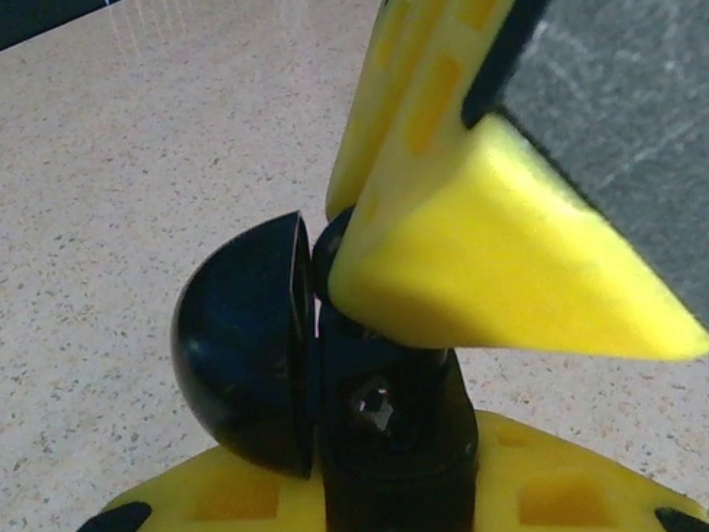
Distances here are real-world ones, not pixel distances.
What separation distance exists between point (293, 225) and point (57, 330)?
258 millimetres

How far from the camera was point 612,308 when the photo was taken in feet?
0.163

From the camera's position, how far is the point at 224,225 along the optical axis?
0.349 meters

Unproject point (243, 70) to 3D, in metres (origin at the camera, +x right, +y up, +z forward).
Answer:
(-0.095, 0.168, 0.485)

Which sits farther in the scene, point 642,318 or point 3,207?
point 3,207

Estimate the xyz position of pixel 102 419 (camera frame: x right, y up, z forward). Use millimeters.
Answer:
(-112, -68, 262)

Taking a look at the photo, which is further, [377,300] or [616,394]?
[616,394]

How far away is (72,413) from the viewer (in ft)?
0.871

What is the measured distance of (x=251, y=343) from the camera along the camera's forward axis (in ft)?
0.209

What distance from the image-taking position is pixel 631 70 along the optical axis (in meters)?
0.036

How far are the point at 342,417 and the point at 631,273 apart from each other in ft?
0.125

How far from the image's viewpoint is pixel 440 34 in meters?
0.055

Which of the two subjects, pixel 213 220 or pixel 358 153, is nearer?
pixel 358 153

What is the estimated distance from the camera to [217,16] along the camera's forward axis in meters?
0.567

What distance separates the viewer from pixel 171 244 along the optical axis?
1.113ft

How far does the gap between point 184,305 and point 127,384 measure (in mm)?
226

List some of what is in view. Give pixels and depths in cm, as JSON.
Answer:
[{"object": "open black case", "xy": [390, 456], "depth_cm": 6.6}]

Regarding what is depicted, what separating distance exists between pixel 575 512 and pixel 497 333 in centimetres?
2.5
